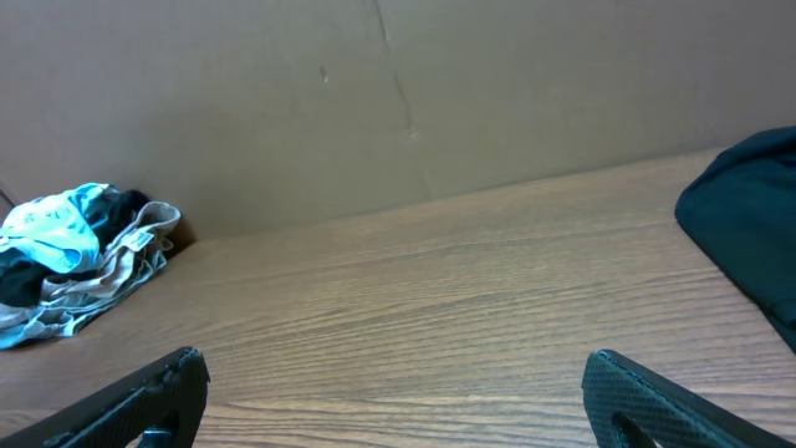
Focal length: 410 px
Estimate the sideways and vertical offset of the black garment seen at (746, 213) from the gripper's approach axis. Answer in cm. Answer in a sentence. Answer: The gripper should go 33.2 cm right and 7.8 cm down.
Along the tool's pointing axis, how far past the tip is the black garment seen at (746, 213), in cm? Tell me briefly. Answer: 27.8 cm forward.
